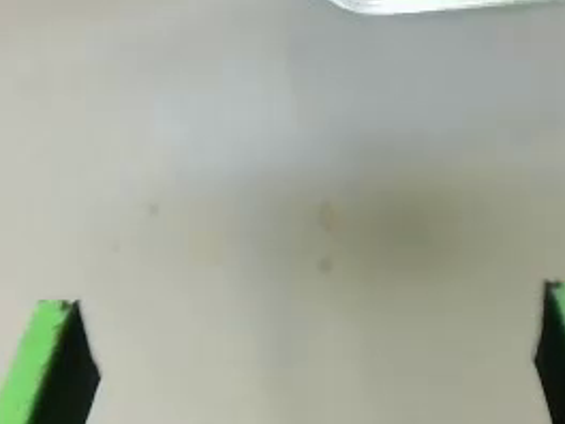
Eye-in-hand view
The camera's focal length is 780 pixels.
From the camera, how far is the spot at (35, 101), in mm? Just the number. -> 339
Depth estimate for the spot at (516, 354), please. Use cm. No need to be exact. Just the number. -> 34
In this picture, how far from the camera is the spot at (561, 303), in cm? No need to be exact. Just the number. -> 13
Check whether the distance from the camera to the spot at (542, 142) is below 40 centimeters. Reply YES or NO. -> YES
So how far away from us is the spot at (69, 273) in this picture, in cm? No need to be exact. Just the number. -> 35
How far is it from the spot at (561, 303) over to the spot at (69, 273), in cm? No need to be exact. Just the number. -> 27
